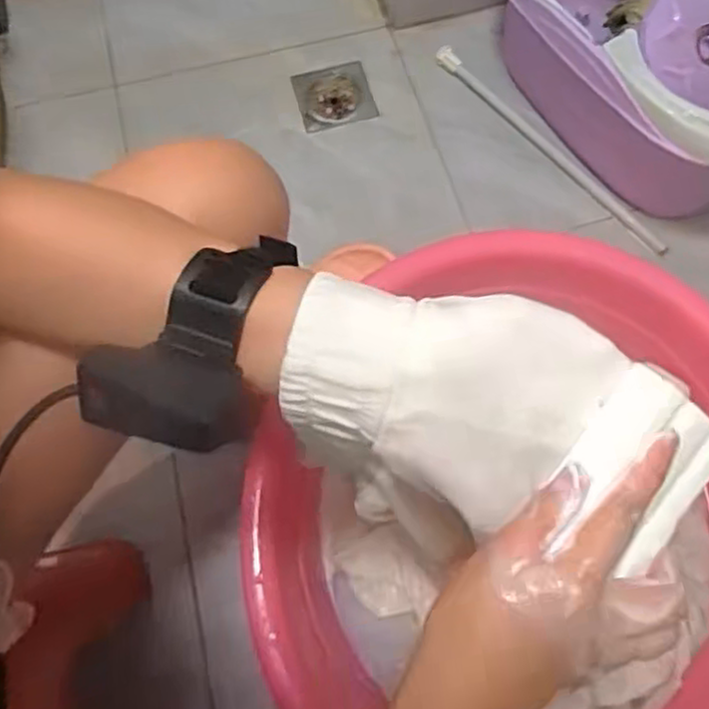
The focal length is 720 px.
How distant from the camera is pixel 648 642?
13.89 inches

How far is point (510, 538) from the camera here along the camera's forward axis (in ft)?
1.110

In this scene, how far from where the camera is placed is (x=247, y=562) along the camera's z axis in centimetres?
61.9

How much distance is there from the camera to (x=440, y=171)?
2.952 ft

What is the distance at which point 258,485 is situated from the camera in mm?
629

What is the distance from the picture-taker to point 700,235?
2.802 feet

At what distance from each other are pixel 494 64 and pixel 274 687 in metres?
0.741

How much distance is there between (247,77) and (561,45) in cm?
43.8

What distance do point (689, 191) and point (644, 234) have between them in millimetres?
76

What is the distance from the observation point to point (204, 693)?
0.761 metres

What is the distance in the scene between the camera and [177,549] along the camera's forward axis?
0.783 m

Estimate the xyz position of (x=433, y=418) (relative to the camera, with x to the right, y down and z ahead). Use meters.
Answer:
(0.036, 0.022, 0.323)

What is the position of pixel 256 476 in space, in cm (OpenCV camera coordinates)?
(-7.2, 8.4, 62.9)

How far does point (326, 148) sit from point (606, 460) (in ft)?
2.211

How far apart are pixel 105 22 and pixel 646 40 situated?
28.10 inches

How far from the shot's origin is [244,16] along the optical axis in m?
0.954

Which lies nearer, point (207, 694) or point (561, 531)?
point (561, 531)

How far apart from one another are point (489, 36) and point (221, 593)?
0.739m

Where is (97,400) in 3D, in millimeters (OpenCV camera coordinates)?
(-103, 12, 324)
